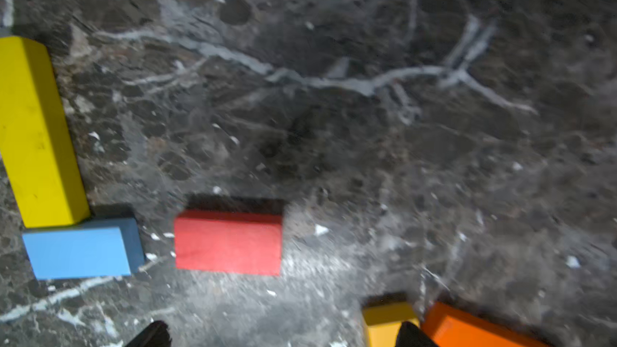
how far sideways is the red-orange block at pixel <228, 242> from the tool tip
left by 29 mm
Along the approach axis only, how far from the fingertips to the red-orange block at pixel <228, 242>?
46 mm
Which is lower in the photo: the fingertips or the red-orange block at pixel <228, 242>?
the fingertips
